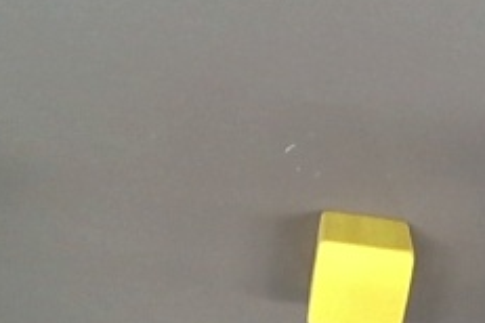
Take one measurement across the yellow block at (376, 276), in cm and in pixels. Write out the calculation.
Physical span ≈ 5.0 cm
Edge pixels: (313, 268), (411, 281)
Span in pixels = √((411 − 313)² + (281 − 268)²) = 99 px
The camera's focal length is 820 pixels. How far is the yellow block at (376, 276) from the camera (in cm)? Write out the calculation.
Distance = focal length × physical span / span in pixels = 820 × 5.0 / 99 = 41.4 cm
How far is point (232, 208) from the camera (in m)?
0.459
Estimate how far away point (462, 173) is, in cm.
45.0
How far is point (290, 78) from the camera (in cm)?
43.7
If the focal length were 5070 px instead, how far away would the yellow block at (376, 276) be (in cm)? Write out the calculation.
Distance = focal length × physical span / span in pixels = 5070 × 5.0 / 99 = 256.1 cm
